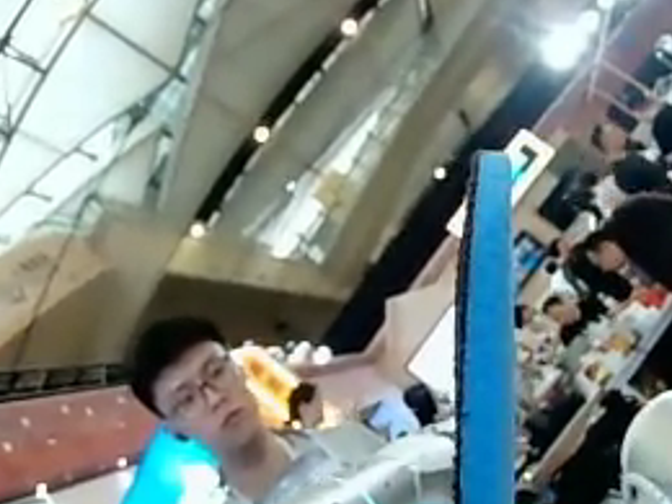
Depth of the spot at pixel (x=254, y=213) from the viewer?
A) 1835 centimeters
B) 1306 centimeters
C) 662 centimeters
D) 930 centimeters
C)
delta depth the spot at pixel (x=321, y=73) vs the spot at pixel (x=611, y=394)?
A) 482 centimeters
B) 343 centimeters
C) 244 centimeters
D) 677 centimeters
A)
What distance is the spot at pixel (x=189, y=357) from the camera at?
A) 51 centimeters
B) 92 centimeters
B)
